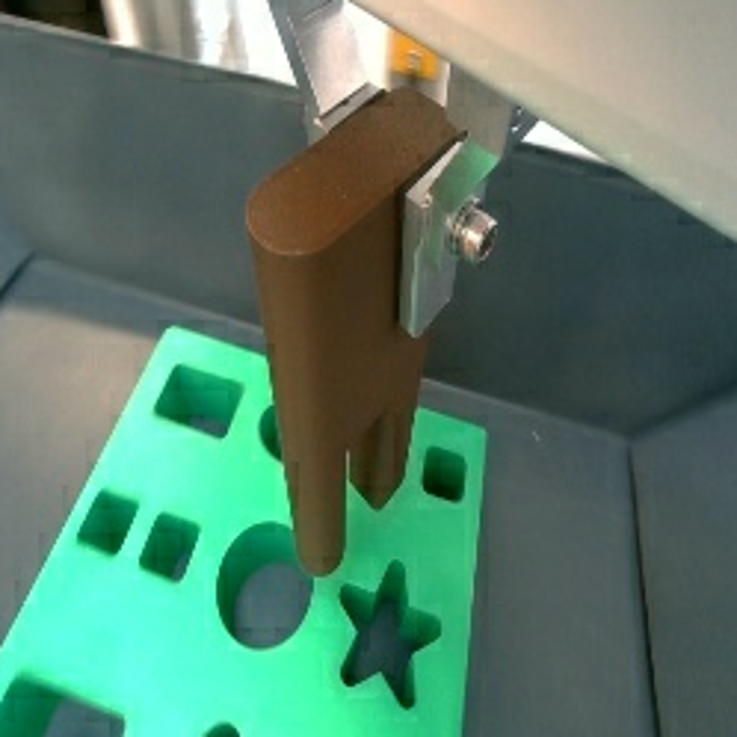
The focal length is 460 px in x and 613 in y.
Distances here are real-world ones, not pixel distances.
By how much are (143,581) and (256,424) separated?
0.091 metres

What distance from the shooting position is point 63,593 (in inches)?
9.41

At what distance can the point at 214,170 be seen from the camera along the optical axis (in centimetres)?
33.0

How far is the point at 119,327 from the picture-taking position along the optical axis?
1.264 ft

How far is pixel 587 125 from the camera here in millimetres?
70

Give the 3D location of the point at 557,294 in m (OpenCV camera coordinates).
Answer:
(0.134, -0.039, 0.326)

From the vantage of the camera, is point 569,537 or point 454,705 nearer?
point 454,705

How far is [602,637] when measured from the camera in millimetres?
298

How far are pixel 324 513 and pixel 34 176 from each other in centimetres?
35.9

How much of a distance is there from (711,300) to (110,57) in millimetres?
416

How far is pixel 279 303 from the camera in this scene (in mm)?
111

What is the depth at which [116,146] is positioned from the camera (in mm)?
338

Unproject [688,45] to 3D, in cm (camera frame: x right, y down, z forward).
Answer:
(4.0, -3.1, 5.8)

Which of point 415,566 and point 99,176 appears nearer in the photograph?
point 415,566

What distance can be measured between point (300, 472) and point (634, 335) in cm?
27.6

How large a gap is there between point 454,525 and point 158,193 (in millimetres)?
283

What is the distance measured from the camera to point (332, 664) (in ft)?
0.766

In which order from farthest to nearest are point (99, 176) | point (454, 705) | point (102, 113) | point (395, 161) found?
point (99, 176)
point (102, 113)
point (454, 705)
point (395, 161)

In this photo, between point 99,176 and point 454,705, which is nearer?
point 454,705

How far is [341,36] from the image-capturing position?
0.122 metres

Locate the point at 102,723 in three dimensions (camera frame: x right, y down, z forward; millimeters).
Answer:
(-146, 146, 249)

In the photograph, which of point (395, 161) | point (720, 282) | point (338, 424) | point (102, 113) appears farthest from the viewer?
point (102, 113)

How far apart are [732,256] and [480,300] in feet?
0.503
